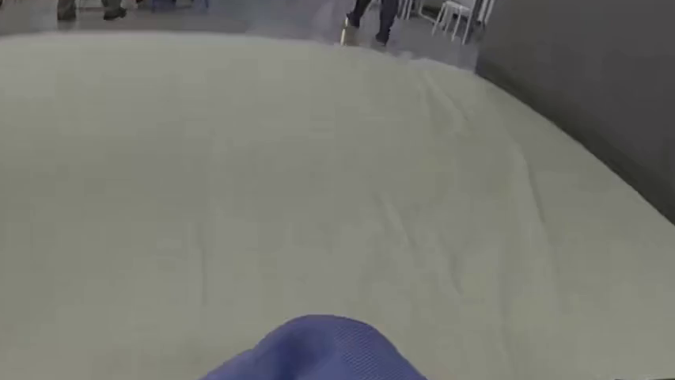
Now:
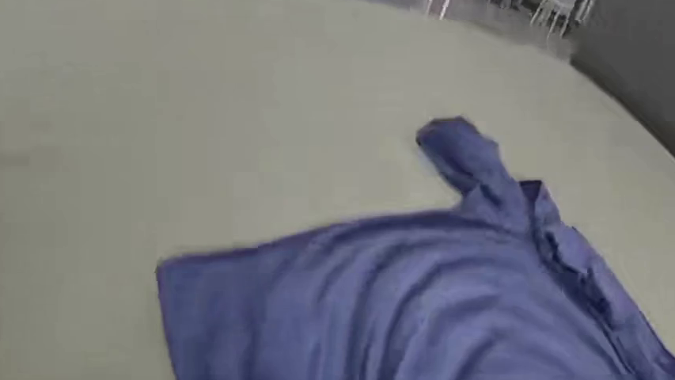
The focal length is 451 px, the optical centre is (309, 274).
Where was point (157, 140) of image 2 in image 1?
out of view
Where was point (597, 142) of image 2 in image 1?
[517, 172]
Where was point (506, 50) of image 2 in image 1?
[401, 70]
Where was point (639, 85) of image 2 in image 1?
[556, 88]
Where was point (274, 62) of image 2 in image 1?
[96, 148]
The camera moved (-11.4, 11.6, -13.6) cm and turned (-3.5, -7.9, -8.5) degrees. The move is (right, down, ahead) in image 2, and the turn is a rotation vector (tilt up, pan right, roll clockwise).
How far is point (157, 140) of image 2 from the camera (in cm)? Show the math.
In image 1: out of view, so can't triangulate
Depth ≈ 47.3 cm
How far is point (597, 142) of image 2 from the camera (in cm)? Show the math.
In image 1: (517, 172)
Lens distortion: too large to triangulate
Depth ≈ 78.2 cm
